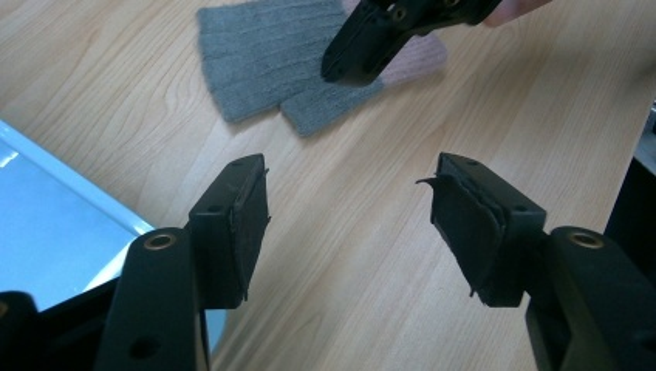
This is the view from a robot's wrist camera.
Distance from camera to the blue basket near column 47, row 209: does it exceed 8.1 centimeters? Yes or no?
yes

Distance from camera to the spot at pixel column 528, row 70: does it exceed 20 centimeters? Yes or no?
yes

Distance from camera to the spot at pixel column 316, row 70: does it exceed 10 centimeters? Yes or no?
yes

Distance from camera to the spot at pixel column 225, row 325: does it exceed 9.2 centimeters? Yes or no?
yes

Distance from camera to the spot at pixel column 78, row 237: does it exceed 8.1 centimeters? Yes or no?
yes

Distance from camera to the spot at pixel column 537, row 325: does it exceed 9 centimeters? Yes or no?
no

